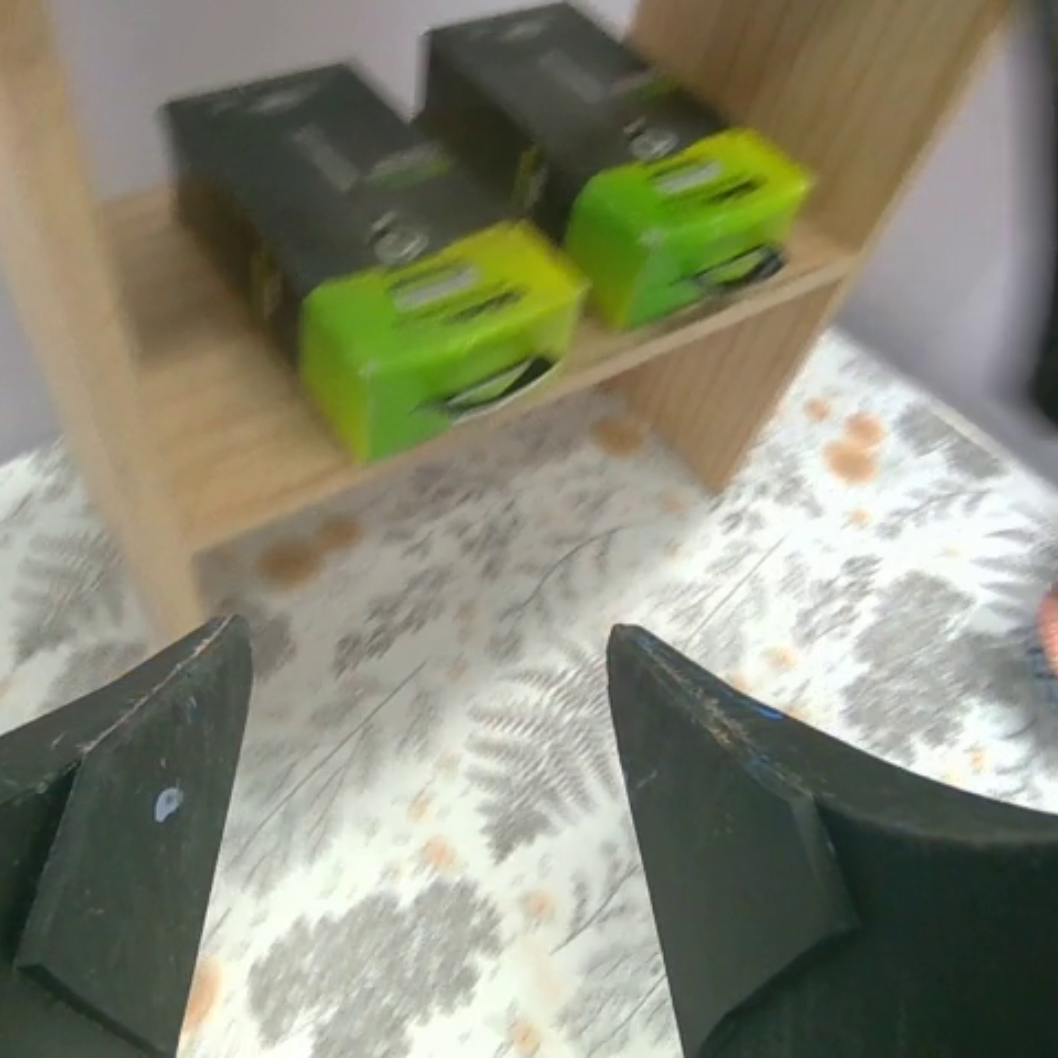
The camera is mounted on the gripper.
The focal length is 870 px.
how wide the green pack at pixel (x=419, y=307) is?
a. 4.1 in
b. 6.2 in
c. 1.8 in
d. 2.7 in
a.
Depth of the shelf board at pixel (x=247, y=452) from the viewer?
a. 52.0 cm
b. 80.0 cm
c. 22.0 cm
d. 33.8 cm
d.
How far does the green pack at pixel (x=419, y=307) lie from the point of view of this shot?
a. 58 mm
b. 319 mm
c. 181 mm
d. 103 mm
b.
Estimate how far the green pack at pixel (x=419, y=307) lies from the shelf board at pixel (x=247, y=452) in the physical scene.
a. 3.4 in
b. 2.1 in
a.
